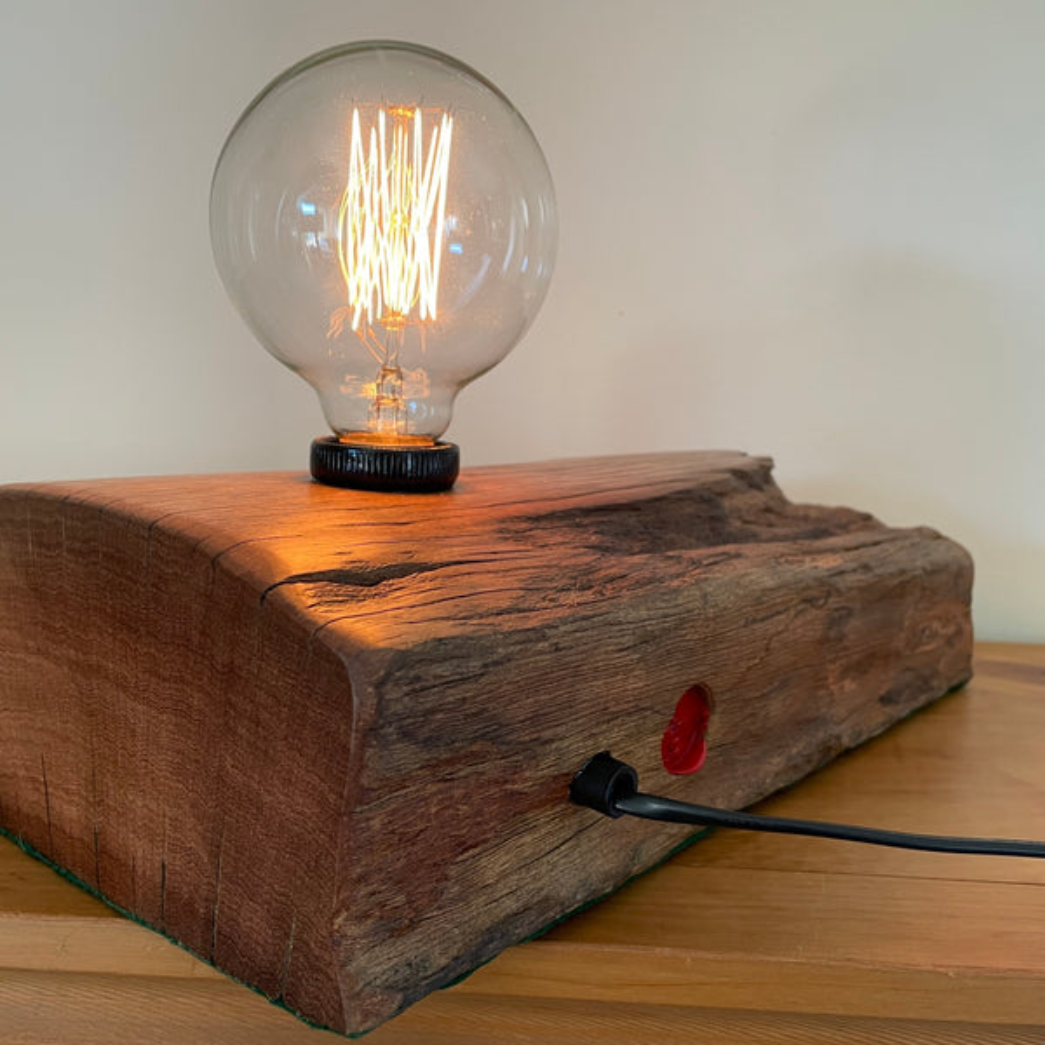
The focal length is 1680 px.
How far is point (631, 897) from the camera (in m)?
0.403
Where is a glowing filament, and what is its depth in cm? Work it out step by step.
Pixel: (392, 220)
Edges: (382, 324), (404, 108)
Span in pixels = √((404 − 382)² + (324 − 108)²) = 217 px
Real span ≈ 5.9 cm
Depth = focal length × real span ÷ span in pixels = 1680 × 5.9 ÷ 217 = 45.7 cm
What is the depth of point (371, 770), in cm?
34.3
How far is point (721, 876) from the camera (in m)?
0.415
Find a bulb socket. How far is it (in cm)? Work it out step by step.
Pixel: (385, 465)
Edges: (309, 462), (458, 469)
Span in pixels = √((458 − 309)² + (469 − 462)²) = 149 px
Real span ≈ 4.1 cm
Depth = focal length × real span ÷ span in pixels = 1680 × 4.1 ÷ 149 = 46.2 cm
